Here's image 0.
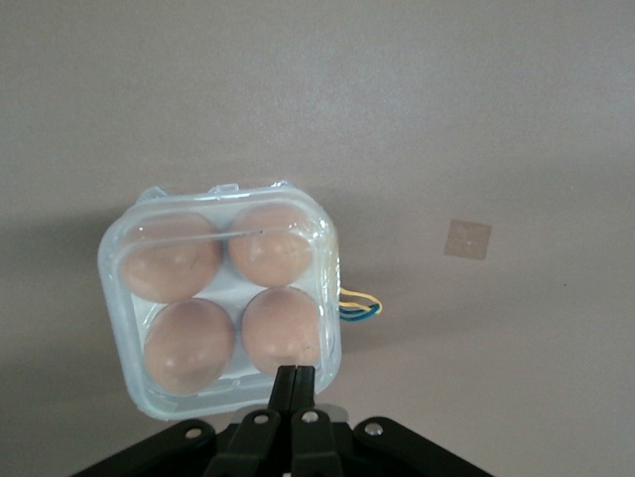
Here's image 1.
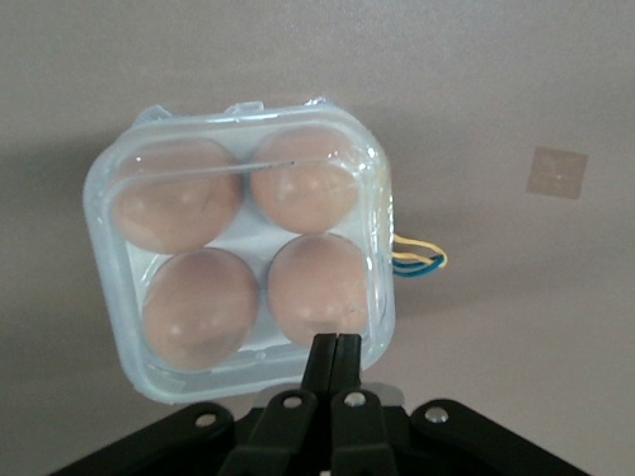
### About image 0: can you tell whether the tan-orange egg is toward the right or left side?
Left.

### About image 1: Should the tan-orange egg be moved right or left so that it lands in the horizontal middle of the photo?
Right.

